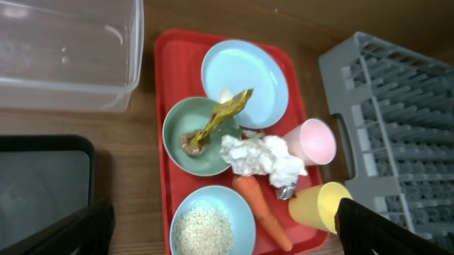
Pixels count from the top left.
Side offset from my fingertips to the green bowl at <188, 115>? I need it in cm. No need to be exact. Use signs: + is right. -6
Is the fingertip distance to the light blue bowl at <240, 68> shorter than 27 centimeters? No.
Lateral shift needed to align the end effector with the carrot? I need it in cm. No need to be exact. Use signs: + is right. 3
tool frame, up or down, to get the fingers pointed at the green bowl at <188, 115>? down
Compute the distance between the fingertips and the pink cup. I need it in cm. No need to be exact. 31
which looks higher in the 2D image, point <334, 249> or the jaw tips The jaw tips.
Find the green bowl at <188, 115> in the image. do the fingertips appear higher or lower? Lower.
